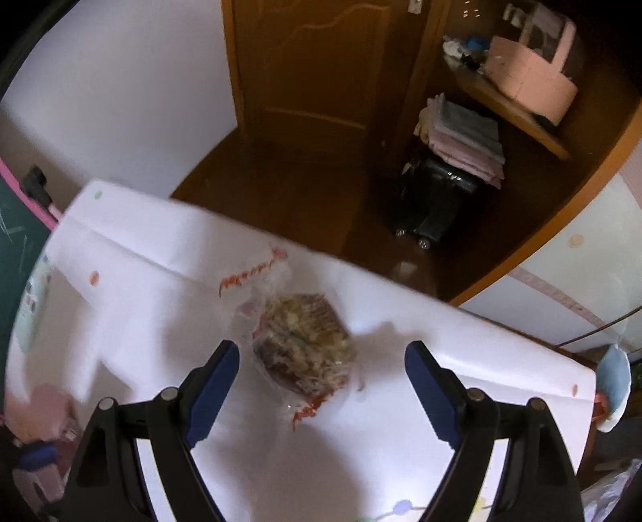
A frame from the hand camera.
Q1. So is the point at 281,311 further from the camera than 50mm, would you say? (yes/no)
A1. yes

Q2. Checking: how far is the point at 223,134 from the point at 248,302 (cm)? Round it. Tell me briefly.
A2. Between the point at 223,134 and the point at 248,302, the distance is 132cm.

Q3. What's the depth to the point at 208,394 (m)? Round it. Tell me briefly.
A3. The point at 208,394 lies at roughly 0.08m from the camera.

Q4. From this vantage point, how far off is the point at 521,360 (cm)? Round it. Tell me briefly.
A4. The z-distance from the camera to the point at 521,360 is 13cm.

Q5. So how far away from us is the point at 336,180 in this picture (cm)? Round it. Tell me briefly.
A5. The camera is separated from the point at 336,180 by 108cm.

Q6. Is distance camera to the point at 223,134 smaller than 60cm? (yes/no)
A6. no

